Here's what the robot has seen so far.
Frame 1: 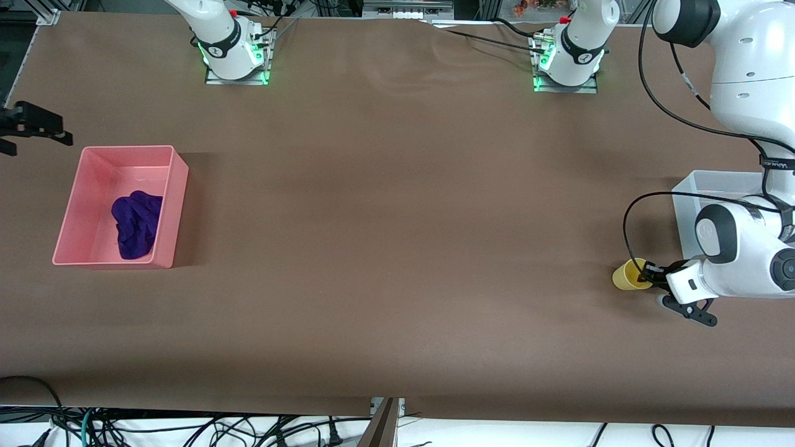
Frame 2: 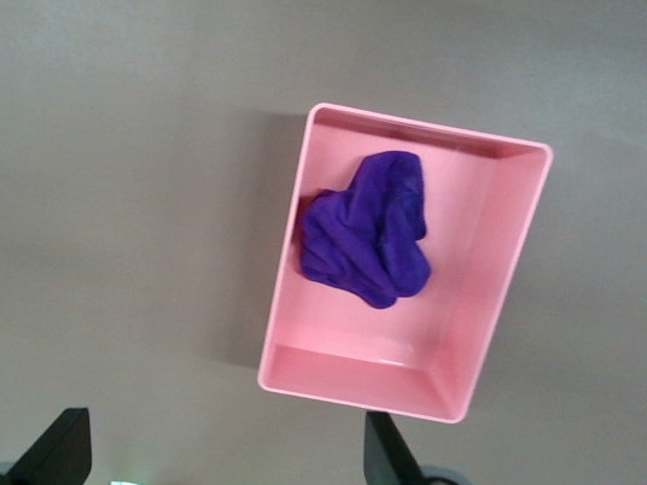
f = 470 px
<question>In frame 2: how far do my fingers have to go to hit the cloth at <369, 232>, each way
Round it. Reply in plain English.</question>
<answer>Roughly 14 centimetres to the right, 4 centimetres up and 39 centimetres forward.</answer>
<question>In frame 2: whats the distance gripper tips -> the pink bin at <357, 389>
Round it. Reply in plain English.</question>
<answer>My estimate: 43 centimetres.</answer>
